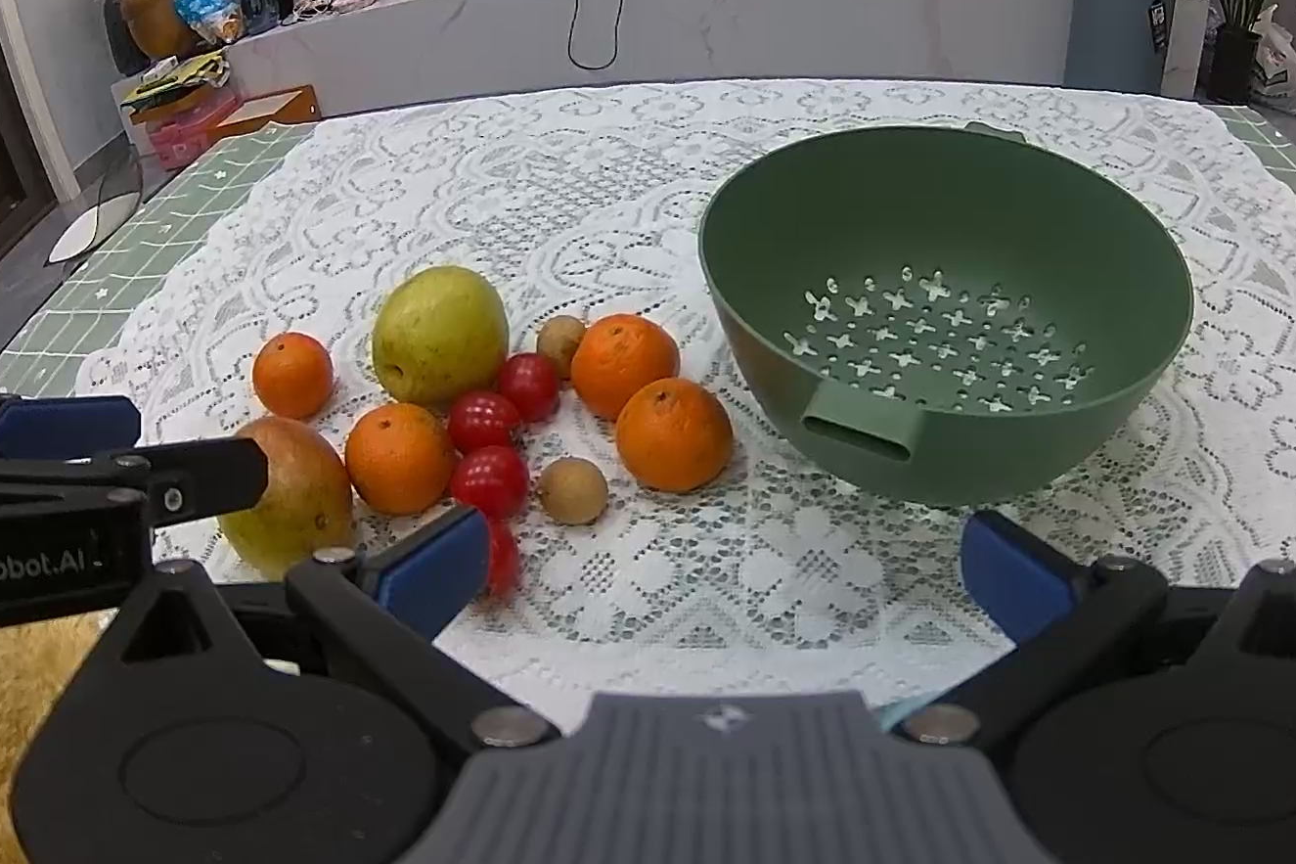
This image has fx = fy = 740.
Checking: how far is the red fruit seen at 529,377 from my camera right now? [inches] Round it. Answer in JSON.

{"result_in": 12}

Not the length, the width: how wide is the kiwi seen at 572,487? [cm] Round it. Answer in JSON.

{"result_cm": 3}

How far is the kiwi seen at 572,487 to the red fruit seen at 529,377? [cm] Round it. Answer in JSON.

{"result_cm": 7}

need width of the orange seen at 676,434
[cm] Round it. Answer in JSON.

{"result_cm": 4}

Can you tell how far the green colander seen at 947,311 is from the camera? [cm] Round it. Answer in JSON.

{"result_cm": 36}

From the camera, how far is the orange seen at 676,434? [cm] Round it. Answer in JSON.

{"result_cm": 27}

